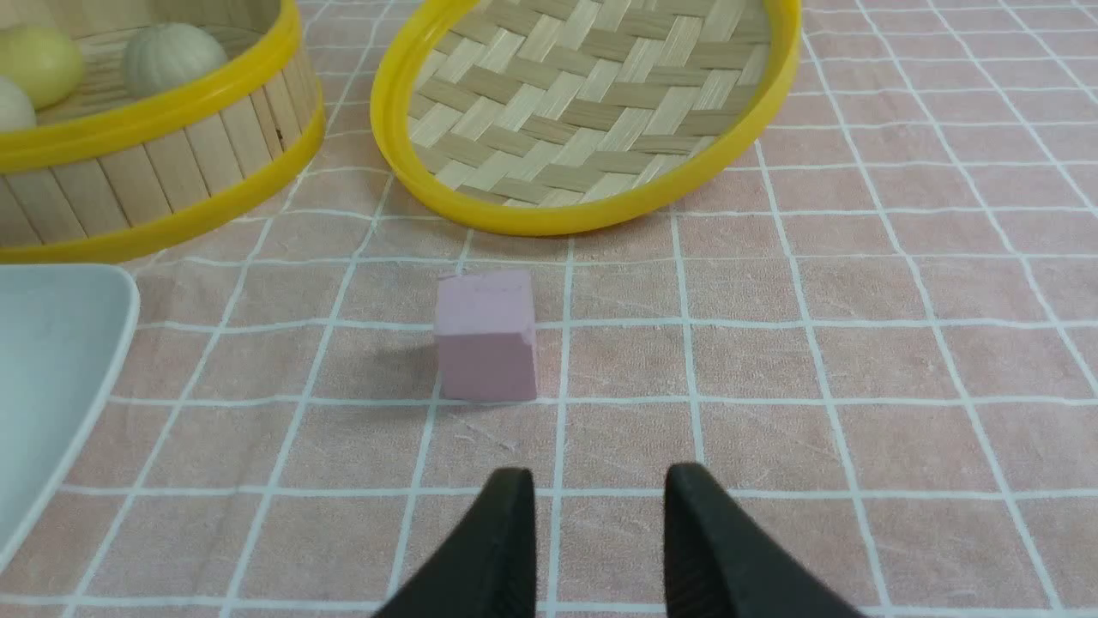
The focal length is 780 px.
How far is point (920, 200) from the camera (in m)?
0.374
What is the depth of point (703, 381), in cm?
29.4
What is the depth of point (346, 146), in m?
0.442
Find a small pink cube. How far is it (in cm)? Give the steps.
Position in the image: (485, 329)
Endpoints: (482, 273), (488, 401)
Span in pixels = √((488 − 482)² + (401 − 273)²) = 128 px
True span ≈ 4.8 cm
Distance from the camera = focal length × true span ÷ span in pixels = 780 × 4.8 ÷ 128 = 29.2 cm
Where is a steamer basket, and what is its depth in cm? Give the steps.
Position in the image: (131, 172)
Endpoints: (27, 131), (323, 131)
Span in pixels = 323 − 27 = 296 px
True span ≈ 14.5 cm
Distance from the camera = focal length × true span ÷ span in pixels = 780 × 14.5 ÷ 296 = 38.2 cm
